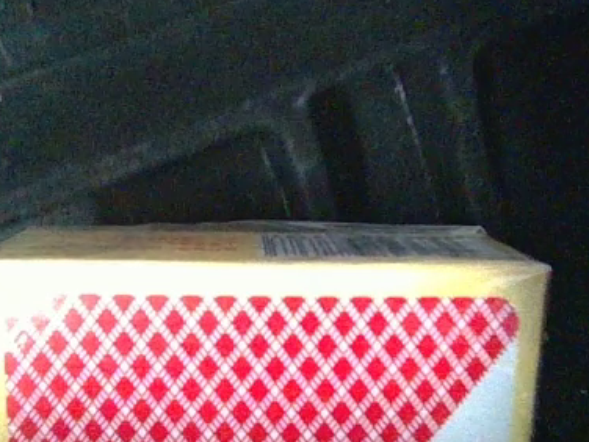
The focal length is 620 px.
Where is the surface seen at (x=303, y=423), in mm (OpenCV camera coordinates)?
(1, 23, 71)

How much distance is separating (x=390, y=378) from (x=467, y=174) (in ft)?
0.127

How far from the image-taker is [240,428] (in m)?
0.070

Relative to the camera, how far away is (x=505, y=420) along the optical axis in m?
0.074

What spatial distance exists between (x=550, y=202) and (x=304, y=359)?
0.210 feet

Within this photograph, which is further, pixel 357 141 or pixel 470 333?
pixel 357 141

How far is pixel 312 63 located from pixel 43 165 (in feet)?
0.138

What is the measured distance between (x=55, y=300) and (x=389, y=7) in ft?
0.213

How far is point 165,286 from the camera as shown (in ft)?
0.218

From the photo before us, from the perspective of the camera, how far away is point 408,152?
104mm

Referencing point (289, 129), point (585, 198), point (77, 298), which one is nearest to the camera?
point (77, 298)

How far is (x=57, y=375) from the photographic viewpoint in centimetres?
6.7

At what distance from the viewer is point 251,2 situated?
0.309 ft

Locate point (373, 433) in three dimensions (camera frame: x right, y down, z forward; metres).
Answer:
(0.009, 0.025, 0.072)

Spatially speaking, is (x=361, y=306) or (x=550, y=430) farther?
(x=550, y=430)

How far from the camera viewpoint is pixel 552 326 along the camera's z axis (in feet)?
0.382

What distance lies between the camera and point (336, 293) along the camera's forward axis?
69 mm

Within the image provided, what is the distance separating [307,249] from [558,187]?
5.9 centimetres

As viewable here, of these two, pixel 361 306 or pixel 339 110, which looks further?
pixel 339 110

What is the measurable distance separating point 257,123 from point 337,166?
0.068 ft

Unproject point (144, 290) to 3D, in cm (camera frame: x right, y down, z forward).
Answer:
(-1.6, 0.8, 6.6)

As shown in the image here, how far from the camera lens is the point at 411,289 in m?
0.070

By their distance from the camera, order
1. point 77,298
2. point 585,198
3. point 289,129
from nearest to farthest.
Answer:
point 77,298 → point 289,129 → point 585,198
